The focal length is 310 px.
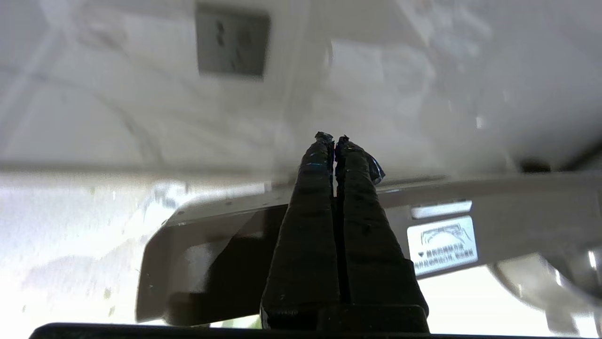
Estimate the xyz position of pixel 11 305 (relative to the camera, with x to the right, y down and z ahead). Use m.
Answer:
(-0.384, 0.169, 0.396)

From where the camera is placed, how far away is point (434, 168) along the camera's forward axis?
29.48 inches

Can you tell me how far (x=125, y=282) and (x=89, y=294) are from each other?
0.148 ft

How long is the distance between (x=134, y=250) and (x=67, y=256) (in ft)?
0.29

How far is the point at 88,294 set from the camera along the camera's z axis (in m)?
0.43

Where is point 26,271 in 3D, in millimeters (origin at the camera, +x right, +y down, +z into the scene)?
(-389, 134, 423)

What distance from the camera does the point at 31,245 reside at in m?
0.44

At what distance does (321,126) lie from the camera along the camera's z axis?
21.52 inches

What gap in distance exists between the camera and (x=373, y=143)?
0.62 m

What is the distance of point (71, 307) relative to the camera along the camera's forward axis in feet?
1.35

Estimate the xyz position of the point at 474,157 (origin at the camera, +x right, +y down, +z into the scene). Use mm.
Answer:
(416, -45, 745)

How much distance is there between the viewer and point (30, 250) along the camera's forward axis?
0.44 metres

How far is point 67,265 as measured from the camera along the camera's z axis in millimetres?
440

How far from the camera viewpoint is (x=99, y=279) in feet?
1.45
